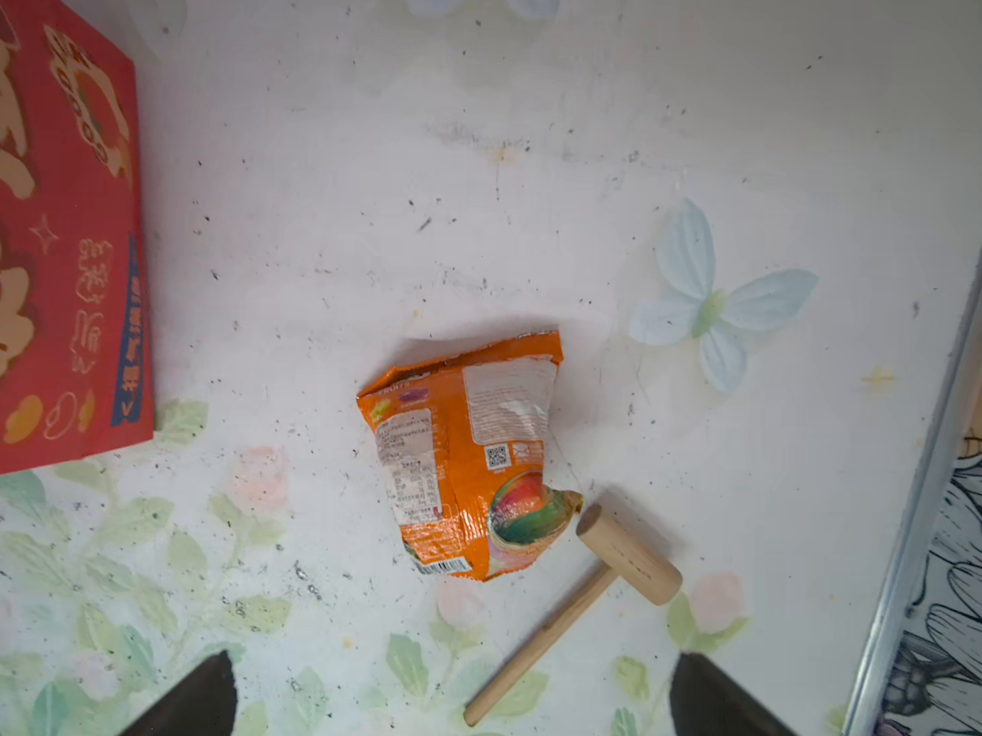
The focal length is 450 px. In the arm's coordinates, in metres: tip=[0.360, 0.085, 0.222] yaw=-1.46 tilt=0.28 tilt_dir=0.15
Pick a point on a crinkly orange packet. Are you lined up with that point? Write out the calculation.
Crinkly orange packet: pixel (455, 415)
Going straight down, the gripper lands at: (451, 478)
Error right in the image: about 0.002 m
Error up in the image: about 0.027 m
Image right, in the arm's axes = (cos(yaw), sin(yaw)) = (cos(-1.46), sin(-1.46)) = (0.111, -0.994)
Image up, in the arm's axes = (-sin(yaw), cos(yaw)) = (0.994, 0.111)
Move = error right * image right + error up * image up = 0.002 * (0.111, -0.994) + 0.027 * (0.994, 0.111) = (0.027, 0.001) m
Target = tip + move = (0.360, 0.085) + (0.027, 0.001) = (0.387, 0.086) m
Length of the move = sqrt(0.027^2 + 0.001^2) = 0.027 m
Lined up (within 0.02 m)? 0.027 >= 0.02, so no
